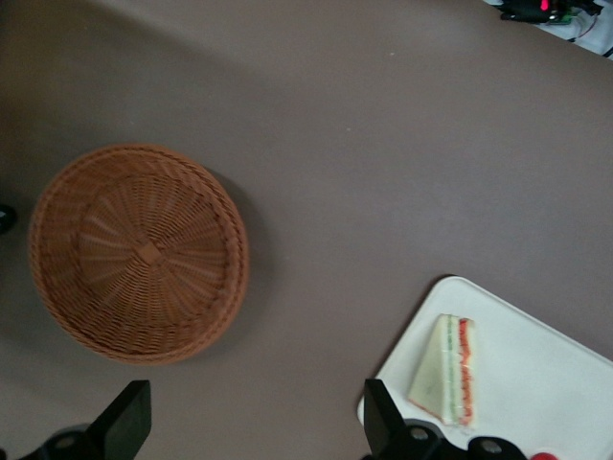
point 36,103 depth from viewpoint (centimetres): 51.5
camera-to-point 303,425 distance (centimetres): 55.8
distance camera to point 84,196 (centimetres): 50.6
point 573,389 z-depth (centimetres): 53.8
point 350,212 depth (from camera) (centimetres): 51.8
